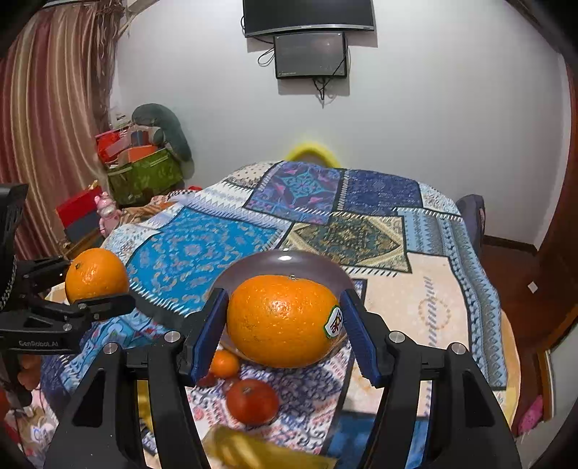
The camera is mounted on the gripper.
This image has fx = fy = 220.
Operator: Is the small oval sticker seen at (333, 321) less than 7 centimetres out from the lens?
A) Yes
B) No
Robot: B
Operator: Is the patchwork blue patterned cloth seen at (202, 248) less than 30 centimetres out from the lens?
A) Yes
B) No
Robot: B
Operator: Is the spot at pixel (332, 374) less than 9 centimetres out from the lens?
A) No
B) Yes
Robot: A
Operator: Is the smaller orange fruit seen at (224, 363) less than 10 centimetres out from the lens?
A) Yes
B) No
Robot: B
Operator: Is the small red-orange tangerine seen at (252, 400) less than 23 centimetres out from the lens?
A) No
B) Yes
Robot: B
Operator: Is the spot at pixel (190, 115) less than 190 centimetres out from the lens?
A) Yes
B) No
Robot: A
